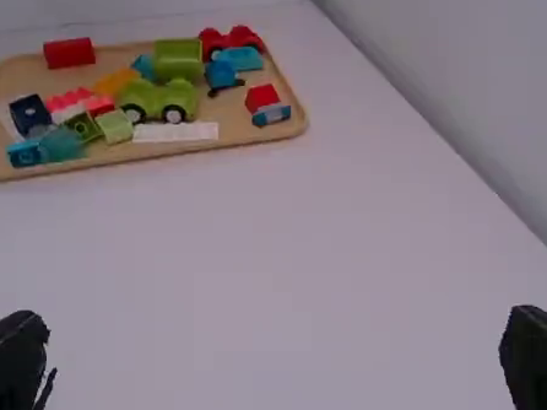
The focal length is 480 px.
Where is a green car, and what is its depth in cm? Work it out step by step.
Location: (172, 102)
Endpoints: (117, 102), (198, 100)
Size in the image = √((198 - 117)² + (102 - 100)²) = 81 px
Physical size ≈ 9.4 cm
Distance from the camera = focal length · physical size / size in the image = 480 · 9.4 / 81 = 55.7 cm
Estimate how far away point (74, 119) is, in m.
0.54
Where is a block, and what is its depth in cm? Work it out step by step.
Location: (115, 124)
Endpoints: (108, 113), (124, 141)
Size in the image = √((124 - 108)² + (141 - 113)²) = 32 px
Physical size ≈ 3.8 cm
Distance from the camera = focal length · physical size / size in the image = 480 · 3.8 / 32 = 57.0 cm
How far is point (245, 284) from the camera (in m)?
0.41
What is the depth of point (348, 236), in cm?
45.4
